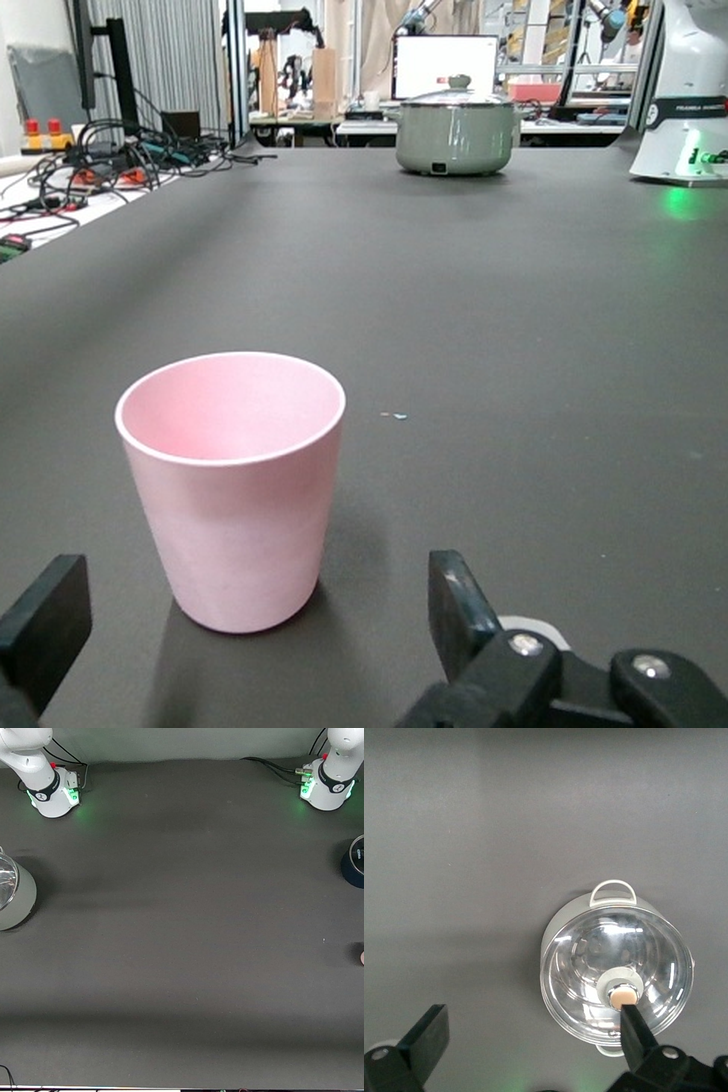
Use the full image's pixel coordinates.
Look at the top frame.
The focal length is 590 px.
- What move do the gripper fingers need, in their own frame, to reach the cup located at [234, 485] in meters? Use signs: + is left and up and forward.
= +0.008, +0.029, +0.005
